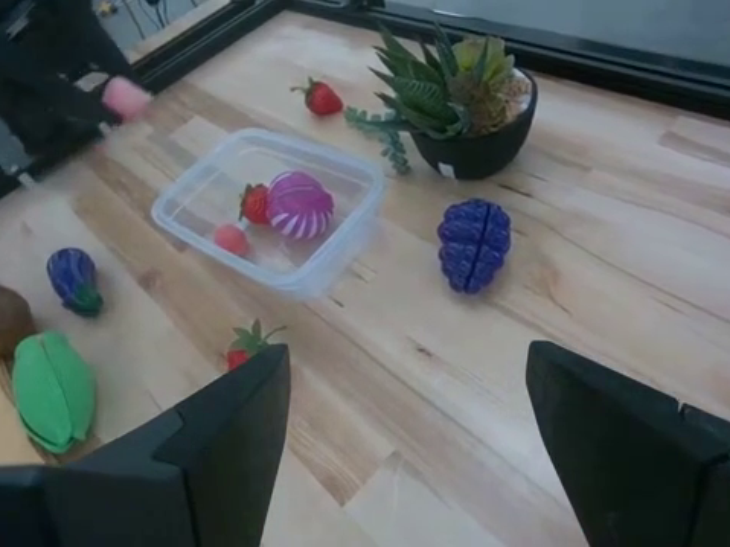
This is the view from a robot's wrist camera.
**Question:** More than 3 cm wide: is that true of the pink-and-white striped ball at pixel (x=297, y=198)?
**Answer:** yes

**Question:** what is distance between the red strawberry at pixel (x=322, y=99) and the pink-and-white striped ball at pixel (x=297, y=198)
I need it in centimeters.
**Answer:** 17.5

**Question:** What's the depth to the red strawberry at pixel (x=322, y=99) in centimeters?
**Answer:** 50.2

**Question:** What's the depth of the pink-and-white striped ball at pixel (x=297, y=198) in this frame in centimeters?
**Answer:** 37.5

